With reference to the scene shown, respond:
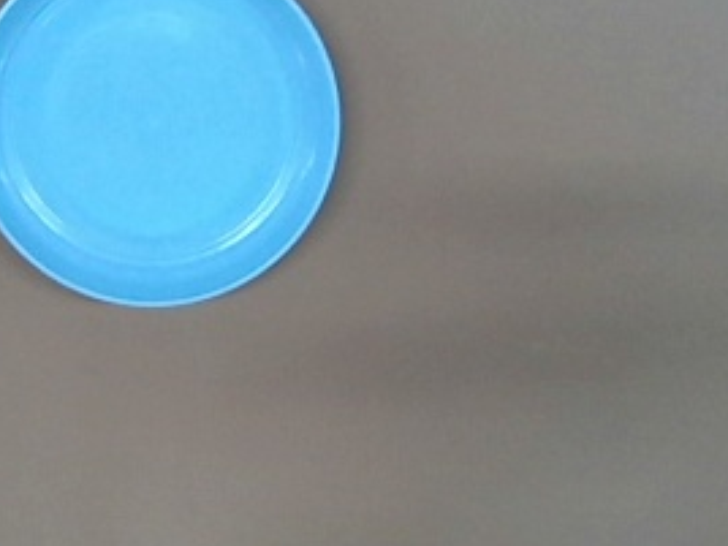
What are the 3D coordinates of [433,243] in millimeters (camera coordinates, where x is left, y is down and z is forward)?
(-38, -17, 617)

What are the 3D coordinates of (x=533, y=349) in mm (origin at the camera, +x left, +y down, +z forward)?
(-100, 45, 647)

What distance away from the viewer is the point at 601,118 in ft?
2.01

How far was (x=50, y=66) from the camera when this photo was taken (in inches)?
21.40

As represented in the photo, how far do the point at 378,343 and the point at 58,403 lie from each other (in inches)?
7.56

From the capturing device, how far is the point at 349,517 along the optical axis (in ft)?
2.16

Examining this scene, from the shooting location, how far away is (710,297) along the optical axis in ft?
2.15

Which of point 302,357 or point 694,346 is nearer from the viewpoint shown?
point 302,357

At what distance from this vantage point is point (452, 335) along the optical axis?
635 mm

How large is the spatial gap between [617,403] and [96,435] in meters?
0.32

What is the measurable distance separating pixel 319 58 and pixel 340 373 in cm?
18.9

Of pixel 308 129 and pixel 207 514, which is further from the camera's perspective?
pixel 207 514

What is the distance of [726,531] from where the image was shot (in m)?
0.71

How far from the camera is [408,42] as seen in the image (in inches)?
22.86

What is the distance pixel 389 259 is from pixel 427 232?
0.03 m

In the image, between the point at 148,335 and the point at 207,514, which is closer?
the point at 148,335

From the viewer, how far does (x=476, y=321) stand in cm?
63.6

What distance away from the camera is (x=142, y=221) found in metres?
0.57

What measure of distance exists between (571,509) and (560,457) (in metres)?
0.04

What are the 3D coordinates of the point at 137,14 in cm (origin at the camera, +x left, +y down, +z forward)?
(12.0, -13.7, 54.4)

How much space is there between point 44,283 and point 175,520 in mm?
169

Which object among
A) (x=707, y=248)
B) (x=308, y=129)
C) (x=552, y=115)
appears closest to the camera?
(x=308, y=129)

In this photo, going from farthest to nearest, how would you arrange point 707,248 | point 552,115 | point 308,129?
point 707,248, point 552,115, point 308,129
